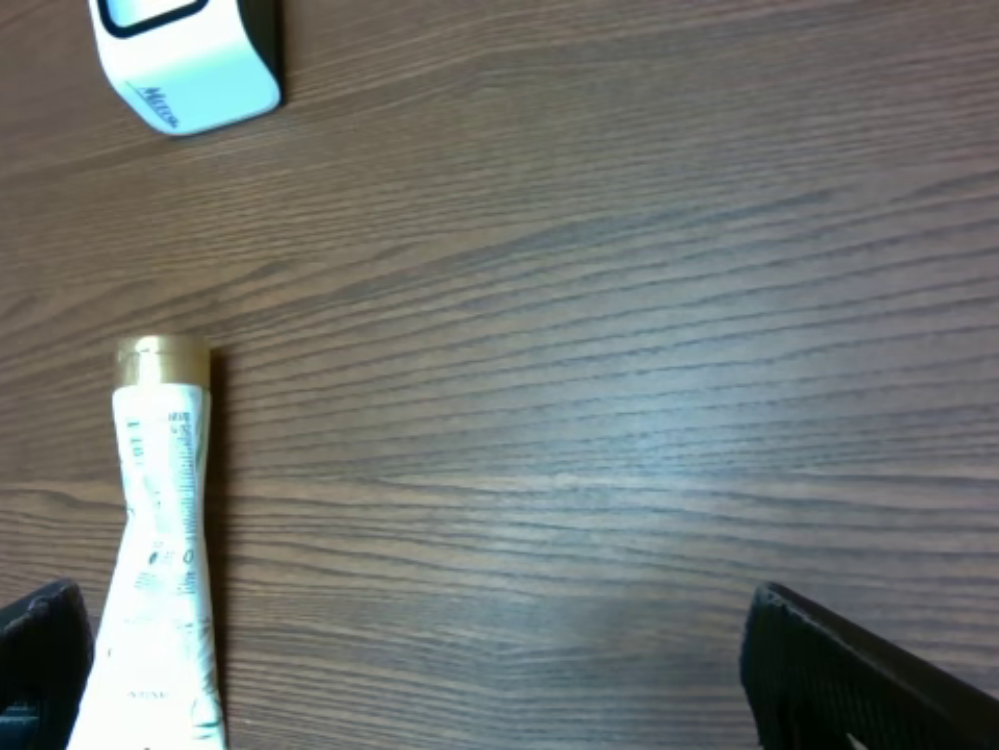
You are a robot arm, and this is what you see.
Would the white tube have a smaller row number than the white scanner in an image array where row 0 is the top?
no

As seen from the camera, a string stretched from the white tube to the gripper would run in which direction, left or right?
right

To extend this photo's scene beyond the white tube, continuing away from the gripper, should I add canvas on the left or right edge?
left

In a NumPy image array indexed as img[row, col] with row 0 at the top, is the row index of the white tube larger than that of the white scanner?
yes

